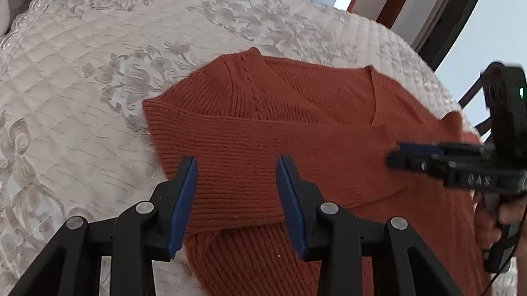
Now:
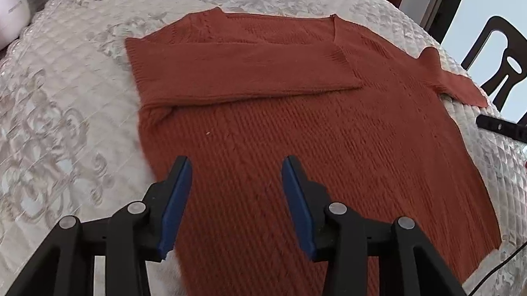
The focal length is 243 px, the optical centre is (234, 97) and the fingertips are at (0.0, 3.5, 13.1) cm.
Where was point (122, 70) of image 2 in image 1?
[142, 144]
